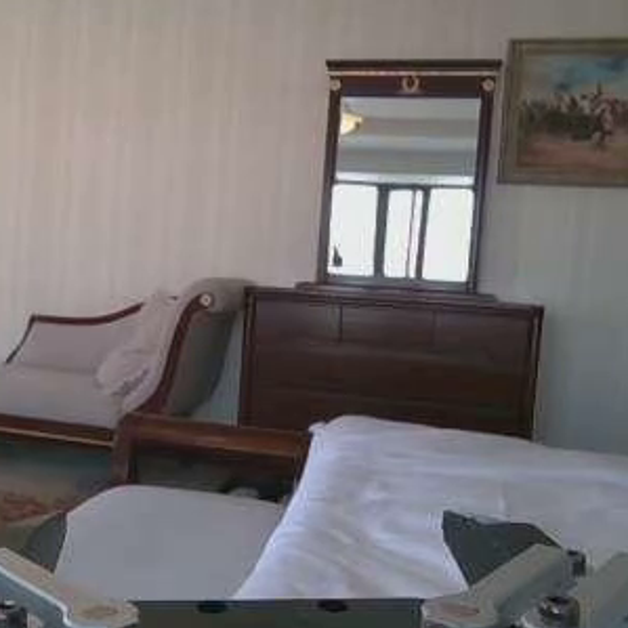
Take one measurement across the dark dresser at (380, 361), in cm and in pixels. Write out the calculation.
True size ~ 113.0 cm
Endpoints: (242, 354), (536, 370)
Apparent size = sqrt((536 - 242)**2 + (370 - 354)**2) = 294 px
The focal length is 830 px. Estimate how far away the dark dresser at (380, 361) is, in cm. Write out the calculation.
Depth = focal length * true size / apparent size = 830 * 113.0 / 294 = 319.0 cm
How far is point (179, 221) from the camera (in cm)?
390.6
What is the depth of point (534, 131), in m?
3.462
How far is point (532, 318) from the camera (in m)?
3.088
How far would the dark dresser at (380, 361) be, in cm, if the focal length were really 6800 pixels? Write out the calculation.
Depth = focal length * true size / apparent size = 6800 * 113.0 / 294 = 2613.6 cm
